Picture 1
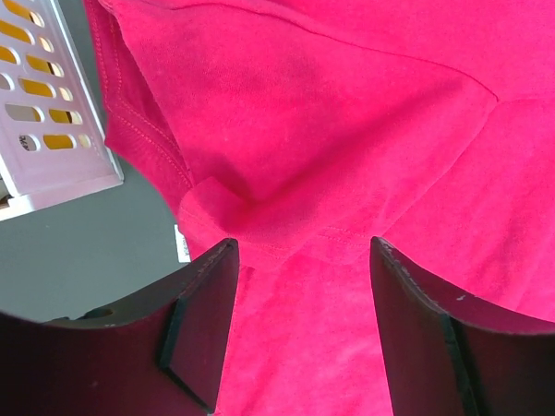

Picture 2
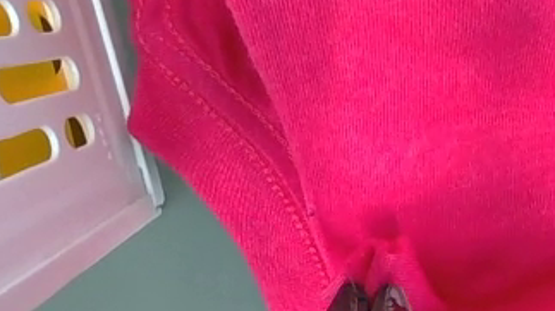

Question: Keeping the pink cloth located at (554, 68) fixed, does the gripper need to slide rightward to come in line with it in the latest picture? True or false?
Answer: True

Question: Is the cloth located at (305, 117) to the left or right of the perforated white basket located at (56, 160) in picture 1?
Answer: Right

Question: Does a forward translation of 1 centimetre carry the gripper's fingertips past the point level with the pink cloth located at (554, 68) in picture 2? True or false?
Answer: False

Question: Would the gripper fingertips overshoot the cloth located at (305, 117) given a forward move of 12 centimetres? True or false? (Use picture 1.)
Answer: True

